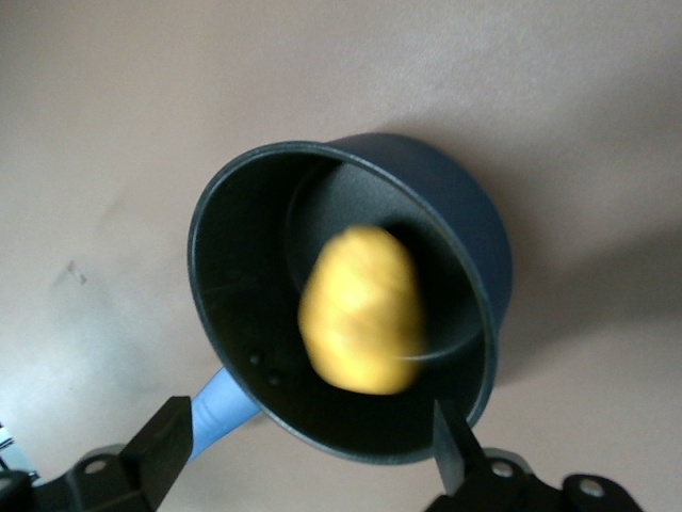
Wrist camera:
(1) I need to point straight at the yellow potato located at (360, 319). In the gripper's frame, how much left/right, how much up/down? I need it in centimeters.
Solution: 2.0 to the right, then 2.1 up
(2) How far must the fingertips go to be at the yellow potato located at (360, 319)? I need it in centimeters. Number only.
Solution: 6.4
